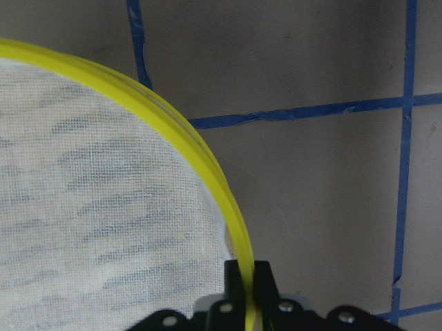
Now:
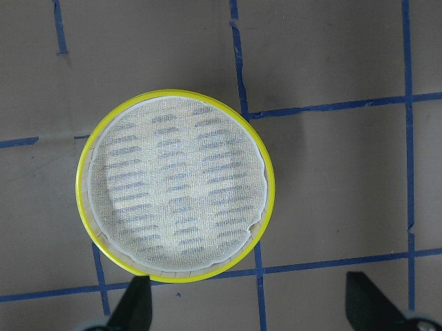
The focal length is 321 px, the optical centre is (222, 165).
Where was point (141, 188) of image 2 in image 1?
out of view
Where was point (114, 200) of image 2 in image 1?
out of view
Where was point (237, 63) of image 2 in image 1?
[135, 38]
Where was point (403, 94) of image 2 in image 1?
[400, 95]
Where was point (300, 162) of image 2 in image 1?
[244, 199]
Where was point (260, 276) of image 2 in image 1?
out of view
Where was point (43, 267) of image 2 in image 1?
out of view
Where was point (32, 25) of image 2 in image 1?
out of view
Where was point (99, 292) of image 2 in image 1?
out of view
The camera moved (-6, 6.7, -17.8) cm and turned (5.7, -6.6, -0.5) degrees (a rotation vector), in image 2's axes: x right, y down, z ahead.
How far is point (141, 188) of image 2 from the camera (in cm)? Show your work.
Same point in image 1: out of view, so can't triangulate
Depth by eye ≈ 39.2 cm
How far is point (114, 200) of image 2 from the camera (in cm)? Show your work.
Same point in image 1: out of view, so can't triangulate
Depth by eye ≈ 39.1 cm
